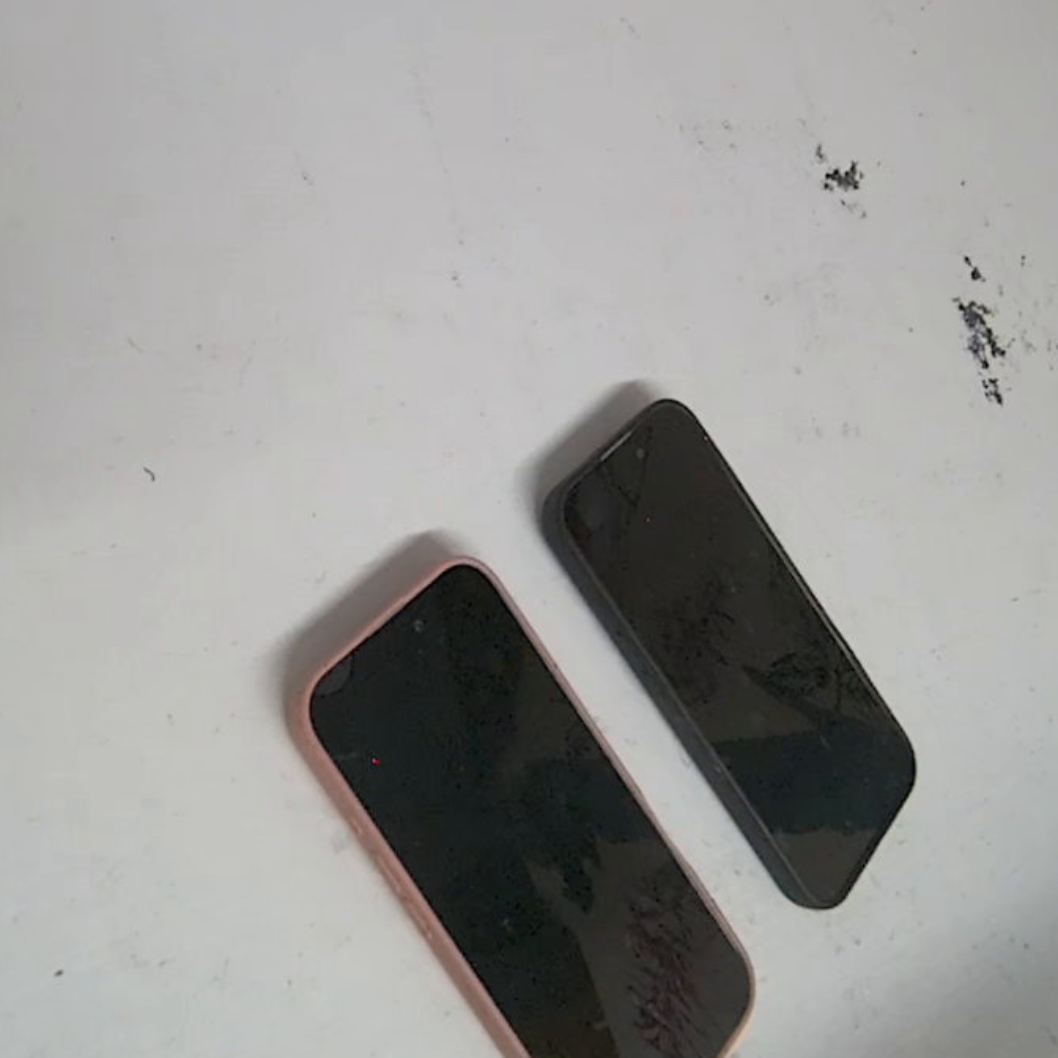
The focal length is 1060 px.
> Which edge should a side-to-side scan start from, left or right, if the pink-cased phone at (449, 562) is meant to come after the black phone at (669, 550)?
Right.
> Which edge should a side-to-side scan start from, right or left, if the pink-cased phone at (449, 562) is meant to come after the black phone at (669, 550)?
Right.
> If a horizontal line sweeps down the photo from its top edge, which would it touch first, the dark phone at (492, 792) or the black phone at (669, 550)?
The black phone.
